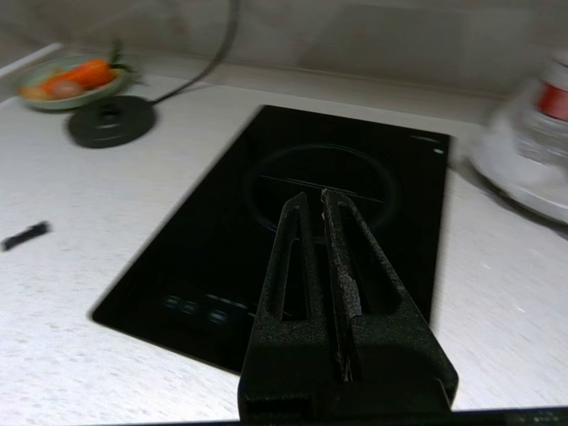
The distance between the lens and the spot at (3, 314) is 0.37 metres.
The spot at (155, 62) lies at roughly 0.73 metres from the camera.
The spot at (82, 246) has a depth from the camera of 0.43 metres.
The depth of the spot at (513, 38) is 0.51 metres.
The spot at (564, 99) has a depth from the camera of 0.41 metres.
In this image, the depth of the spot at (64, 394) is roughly 0.31 metres.
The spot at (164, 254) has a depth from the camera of 0.41 metres.
